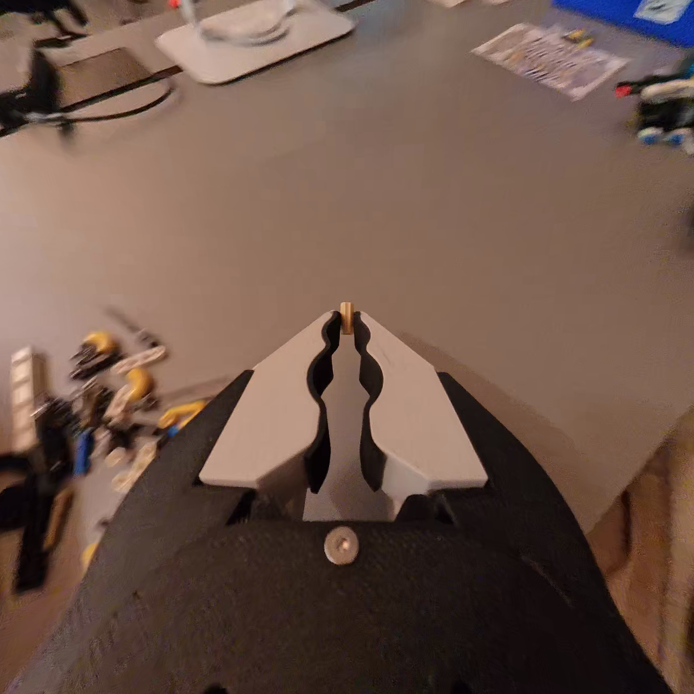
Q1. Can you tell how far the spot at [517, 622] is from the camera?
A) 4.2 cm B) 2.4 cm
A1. A

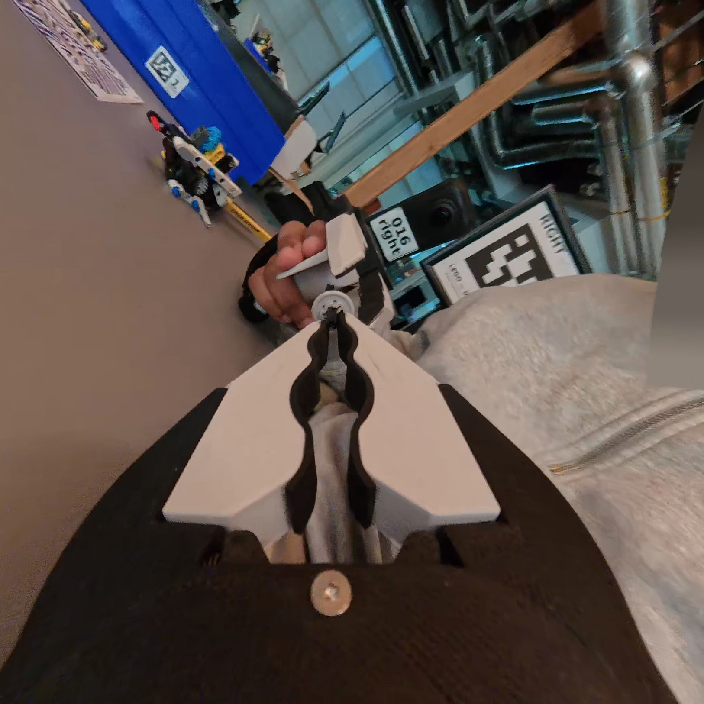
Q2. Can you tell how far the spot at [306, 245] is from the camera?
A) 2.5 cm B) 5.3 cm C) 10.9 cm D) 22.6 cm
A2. D

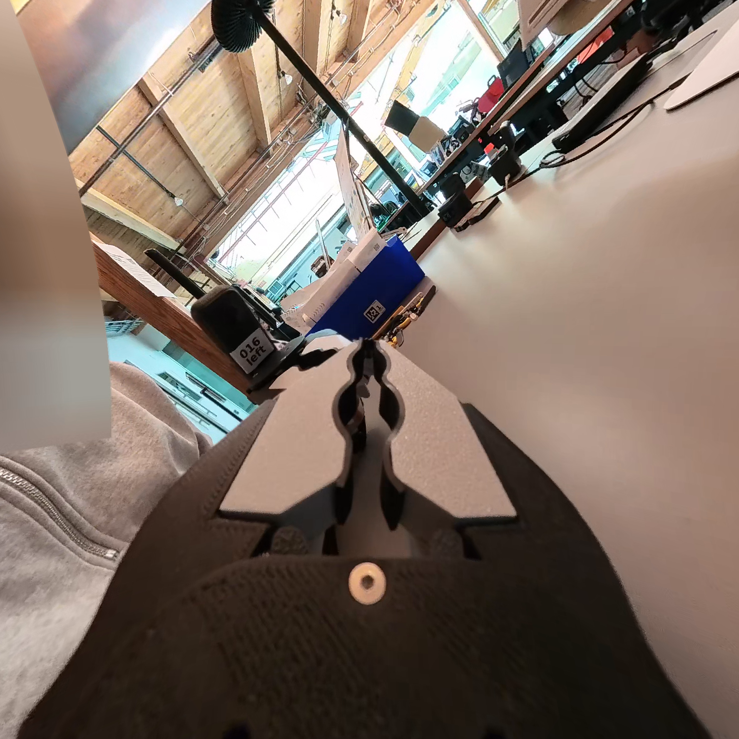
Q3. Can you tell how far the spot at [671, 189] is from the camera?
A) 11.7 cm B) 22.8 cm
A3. B

